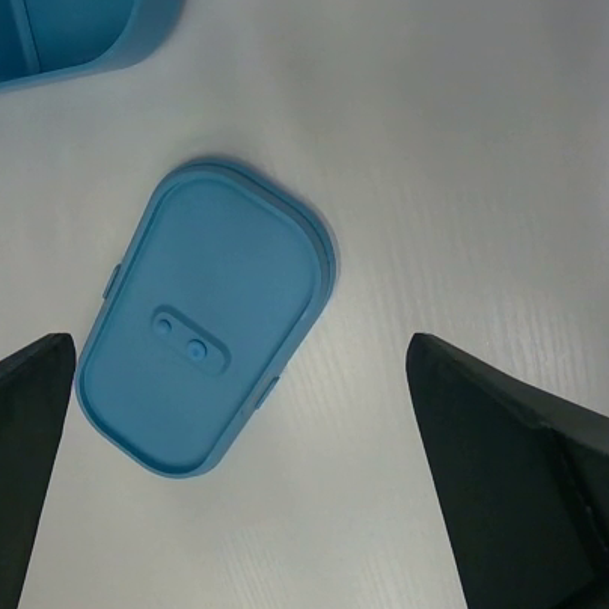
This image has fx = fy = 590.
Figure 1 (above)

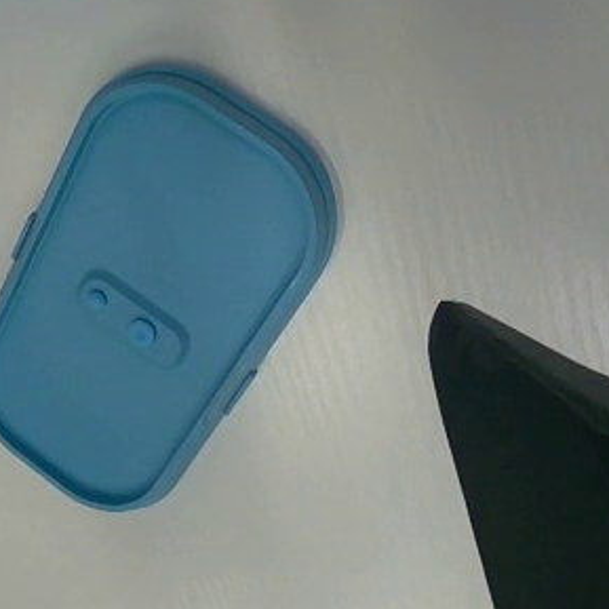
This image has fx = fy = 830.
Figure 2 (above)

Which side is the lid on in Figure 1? left
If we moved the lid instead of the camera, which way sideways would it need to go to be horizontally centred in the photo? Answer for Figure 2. right
